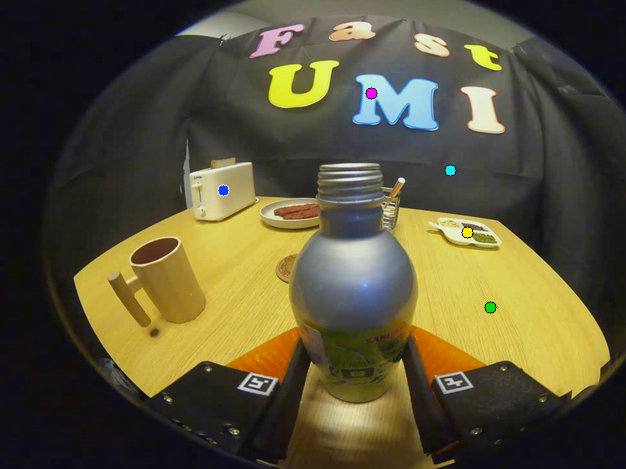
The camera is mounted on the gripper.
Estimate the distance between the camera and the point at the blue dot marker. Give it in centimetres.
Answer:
I'd say 56.2 cm.
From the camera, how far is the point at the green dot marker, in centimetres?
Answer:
Somewhere near 18.9 cm.
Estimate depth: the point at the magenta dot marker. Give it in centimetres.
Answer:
That's 60.1 cm.
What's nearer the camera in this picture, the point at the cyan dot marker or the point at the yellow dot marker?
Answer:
It's the point at the yellow dot marker.
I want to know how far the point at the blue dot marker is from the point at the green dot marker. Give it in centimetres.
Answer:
Looks like 65.8 cm.
